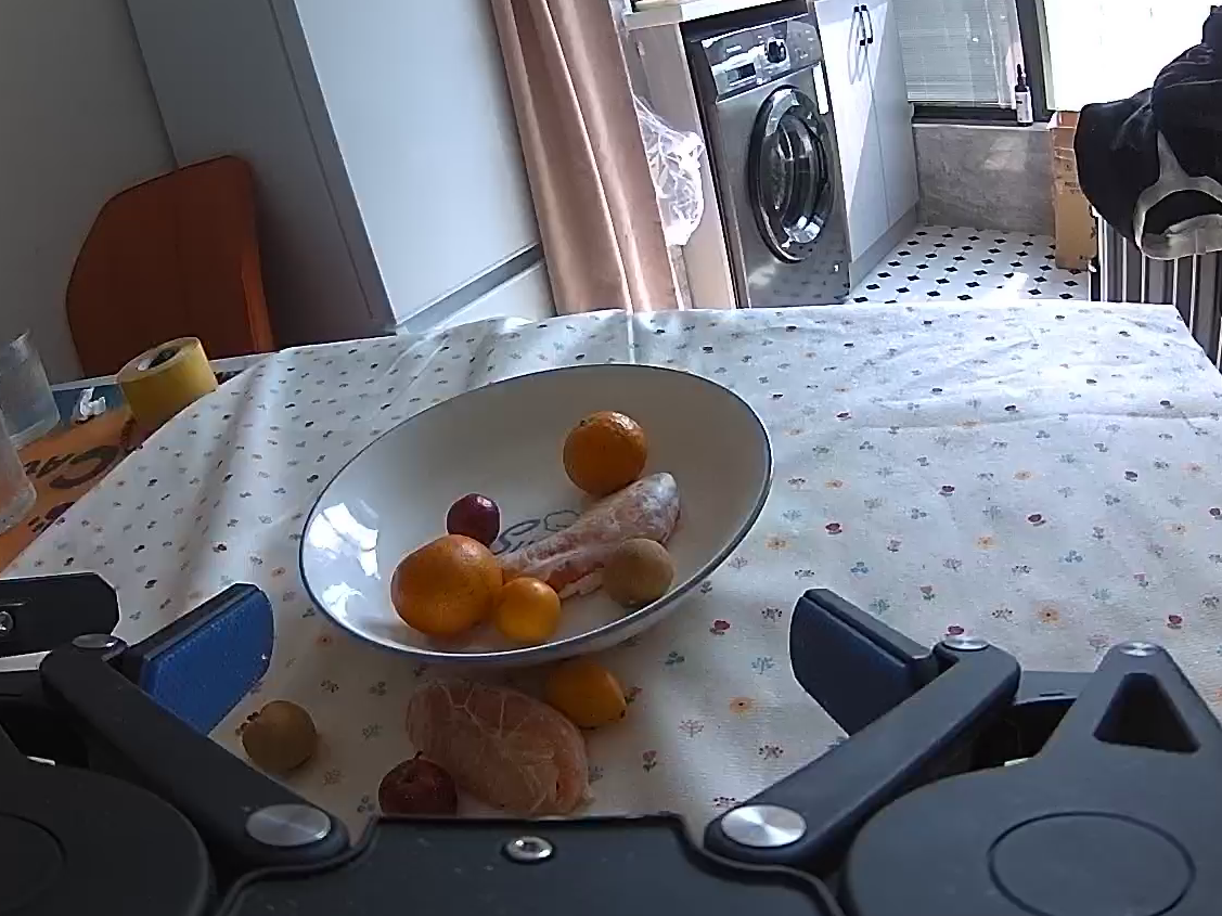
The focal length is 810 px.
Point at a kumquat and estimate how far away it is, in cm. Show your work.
Location: (527, 611)
Endpoints: (496, 601), (558, 622)
Size in pixels = √((558 - 496)² + (622 - 601)²) = 65 px
Physical size ≈ 2.4 cm
Depth = focal length × physical size / size in pixels = 810 × 2.4 / 65 = 29.9 cm
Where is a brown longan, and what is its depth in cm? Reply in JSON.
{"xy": [639, 570], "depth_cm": 29.3}
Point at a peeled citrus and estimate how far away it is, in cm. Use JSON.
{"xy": [498, 746], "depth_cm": 24.8}
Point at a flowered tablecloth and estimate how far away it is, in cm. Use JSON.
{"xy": [991, 464], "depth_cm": 32.5}
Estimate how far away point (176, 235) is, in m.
1.208
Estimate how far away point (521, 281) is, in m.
1.324
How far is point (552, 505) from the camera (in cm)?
38.3
